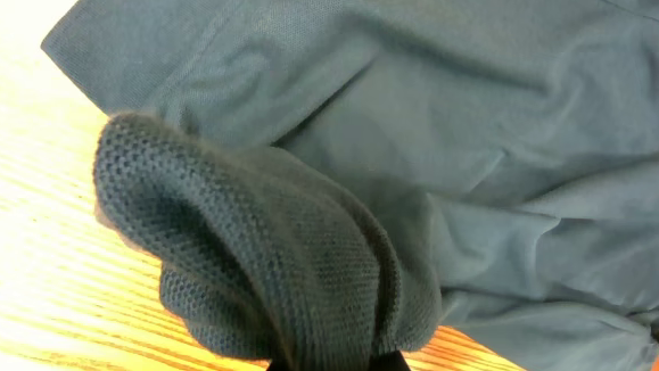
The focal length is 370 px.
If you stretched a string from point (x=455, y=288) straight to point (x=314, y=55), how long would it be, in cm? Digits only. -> 23.0
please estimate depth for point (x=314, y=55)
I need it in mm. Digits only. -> 246
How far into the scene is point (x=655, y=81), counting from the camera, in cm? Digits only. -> 33.9
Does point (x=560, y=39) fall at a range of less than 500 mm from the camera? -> Yep
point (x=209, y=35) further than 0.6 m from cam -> Nope
